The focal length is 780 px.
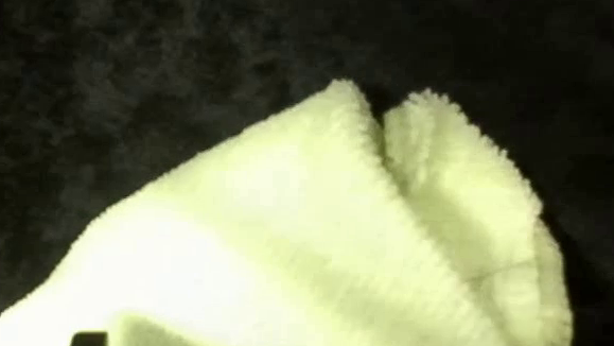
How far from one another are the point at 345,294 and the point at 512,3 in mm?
67

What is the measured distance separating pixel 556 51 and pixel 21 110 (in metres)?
0.116

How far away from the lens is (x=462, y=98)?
17.2cm

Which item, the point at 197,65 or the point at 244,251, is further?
the point at 197,65

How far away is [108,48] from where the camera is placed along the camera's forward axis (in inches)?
6.89

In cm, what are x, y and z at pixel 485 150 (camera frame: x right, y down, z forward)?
(3.5, -0.4, 16.5)

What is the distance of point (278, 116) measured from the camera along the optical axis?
159mm

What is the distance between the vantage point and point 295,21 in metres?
0.171

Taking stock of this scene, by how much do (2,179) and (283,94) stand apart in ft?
0.235

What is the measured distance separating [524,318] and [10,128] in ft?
0.396

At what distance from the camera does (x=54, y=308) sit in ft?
0.518

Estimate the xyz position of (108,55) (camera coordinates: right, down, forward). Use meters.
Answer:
(-0.045, -0.027, 0.175)

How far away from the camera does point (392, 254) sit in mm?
150

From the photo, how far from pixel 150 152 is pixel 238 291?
0.046m

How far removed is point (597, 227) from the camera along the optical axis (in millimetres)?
174

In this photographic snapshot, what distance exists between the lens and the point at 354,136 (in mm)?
154

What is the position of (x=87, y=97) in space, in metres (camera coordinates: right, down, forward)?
(-0.051, -0.018, 0.178)

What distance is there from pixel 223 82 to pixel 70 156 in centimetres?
4.1

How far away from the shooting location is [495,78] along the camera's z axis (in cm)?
17.0

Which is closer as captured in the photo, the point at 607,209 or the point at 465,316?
the point at 465,316

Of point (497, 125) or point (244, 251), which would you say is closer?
point (244, 251)
